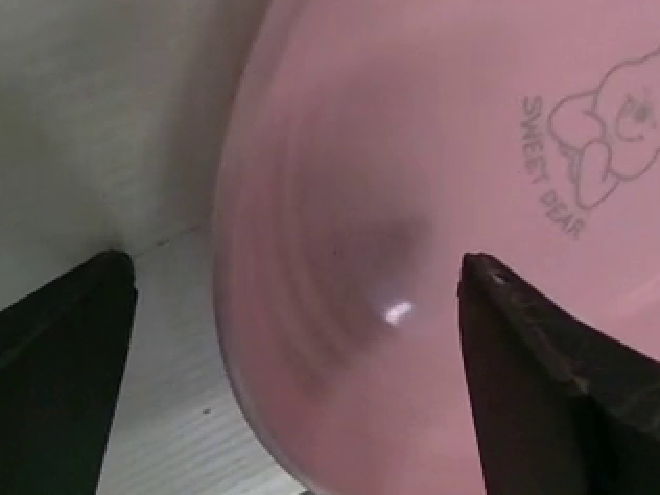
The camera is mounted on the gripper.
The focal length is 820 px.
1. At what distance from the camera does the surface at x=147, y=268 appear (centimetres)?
15.1
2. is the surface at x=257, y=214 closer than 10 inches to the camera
Yep.
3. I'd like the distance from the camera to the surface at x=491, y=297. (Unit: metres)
0.121
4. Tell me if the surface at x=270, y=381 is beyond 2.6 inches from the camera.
Yep.
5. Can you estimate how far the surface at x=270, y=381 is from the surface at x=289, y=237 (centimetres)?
2.8
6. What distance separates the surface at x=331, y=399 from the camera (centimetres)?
17.3
